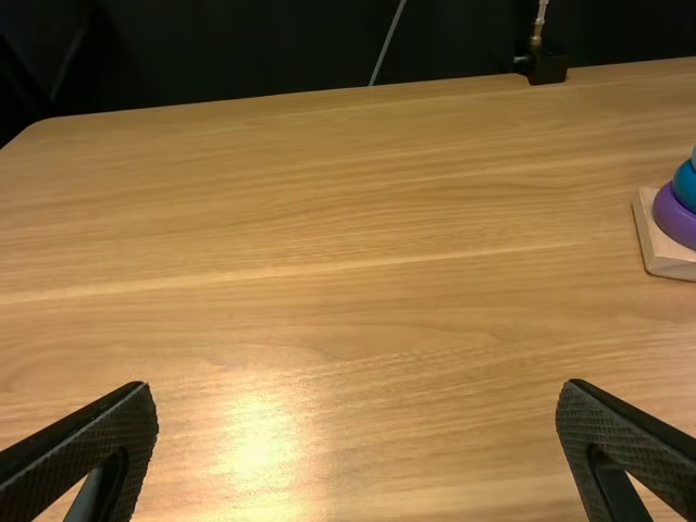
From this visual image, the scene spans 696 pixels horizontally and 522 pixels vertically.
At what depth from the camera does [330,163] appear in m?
0.427

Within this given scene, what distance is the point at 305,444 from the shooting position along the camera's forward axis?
217 millimetres

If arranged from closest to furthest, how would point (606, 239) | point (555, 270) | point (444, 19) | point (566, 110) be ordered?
point (555, 270) < point (606, 239) < point (566, 110) < point (444, 19)

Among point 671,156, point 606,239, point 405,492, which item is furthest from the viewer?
point 671,156

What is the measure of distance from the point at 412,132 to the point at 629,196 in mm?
218

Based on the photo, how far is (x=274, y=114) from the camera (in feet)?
1.727

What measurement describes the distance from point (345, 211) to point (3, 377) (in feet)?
0.857

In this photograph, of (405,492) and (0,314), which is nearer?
(405,492)

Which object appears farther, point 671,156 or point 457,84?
point 457,84

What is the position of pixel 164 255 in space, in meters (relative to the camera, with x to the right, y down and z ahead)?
(-0.149, -0.003, 0.338)

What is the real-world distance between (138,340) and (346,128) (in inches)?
12.56

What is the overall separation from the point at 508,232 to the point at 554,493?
0.191 metres

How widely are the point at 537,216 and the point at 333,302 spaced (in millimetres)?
182

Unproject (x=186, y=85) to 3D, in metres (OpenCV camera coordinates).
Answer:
(-0.243, -0.256, 0.623)

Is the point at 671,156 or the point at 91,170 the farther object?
the point at 91,170

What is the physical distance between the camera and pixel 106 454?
0.066 metres

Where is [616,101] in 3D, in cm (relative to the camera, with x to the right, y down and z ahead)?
(30.7, -18.3, 49.0)

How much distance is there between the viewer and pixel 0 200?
0.421 metres

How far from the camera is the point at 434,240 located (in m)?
0.329

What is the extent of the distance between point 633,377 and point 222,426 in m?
0.225

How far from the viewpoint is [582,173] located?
0.383 metres

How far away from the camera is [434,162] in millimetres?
415

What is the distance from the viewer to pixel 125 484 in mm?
70
